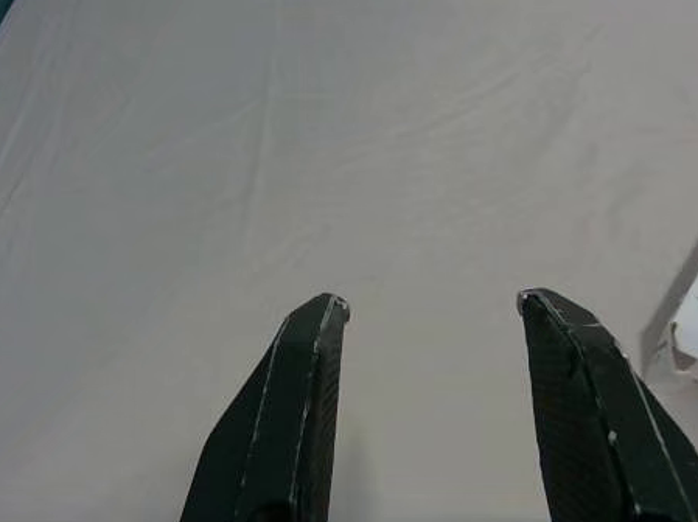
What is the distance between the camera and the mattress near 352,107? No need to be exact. Approximately 56 cm.
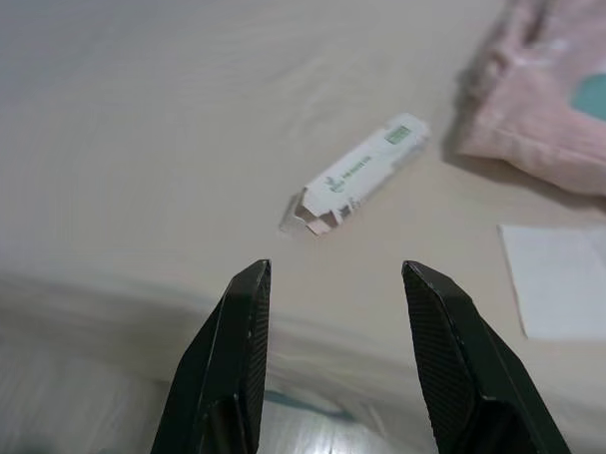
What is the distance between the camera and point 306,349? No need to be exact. Approximately 33 cm.
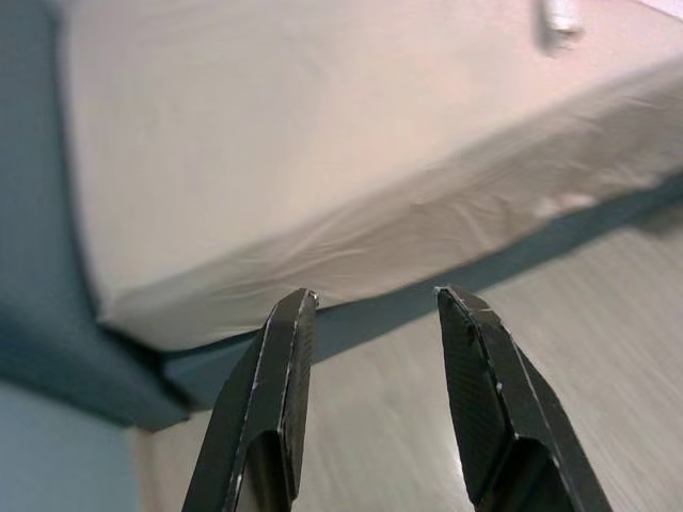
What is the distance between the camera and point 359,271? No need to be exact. Approximately 68 cm.
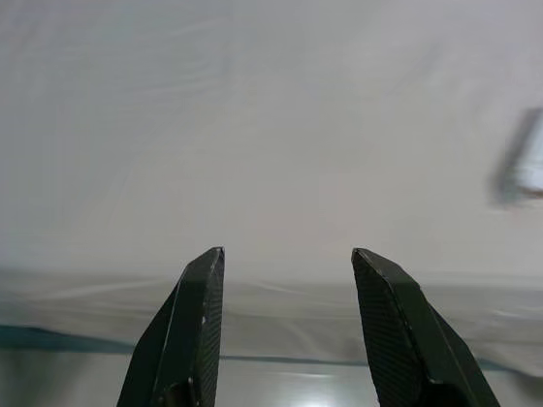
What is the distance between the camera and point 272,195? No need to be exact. Approximately 43 cm.
